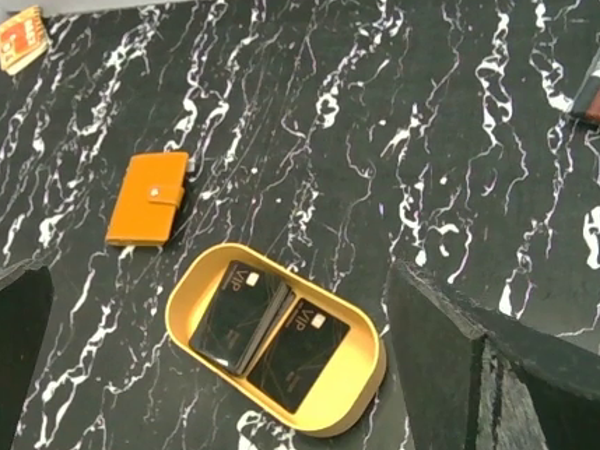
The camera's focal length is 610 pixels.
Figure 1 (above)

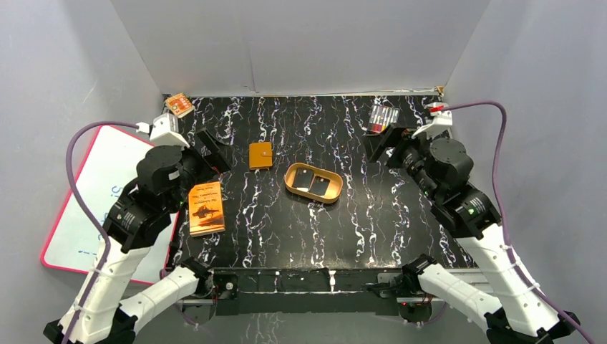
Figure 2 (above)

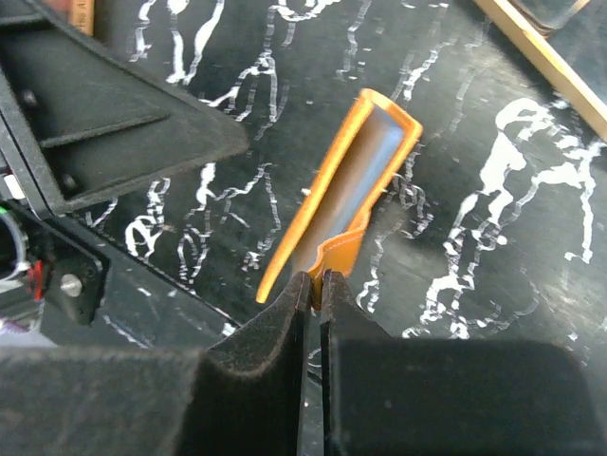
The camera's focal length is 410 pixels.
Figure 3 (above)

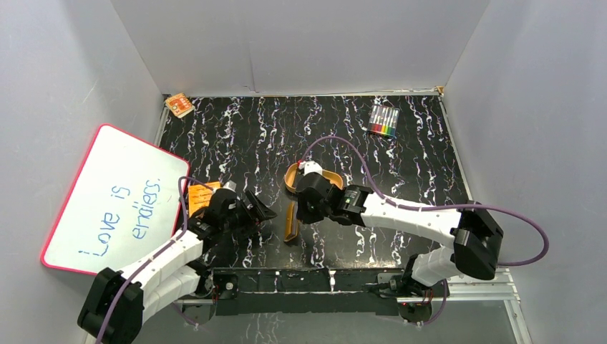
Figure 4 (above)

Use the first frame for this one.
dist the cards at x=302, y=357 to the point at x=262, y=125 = 26.0 centimetres.
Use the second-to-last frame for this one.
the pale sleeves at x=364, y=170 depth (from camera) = 16.1 centimetres.
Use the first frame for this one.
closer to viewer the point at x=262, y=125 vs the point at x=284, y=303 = The point at x=284, y=303.
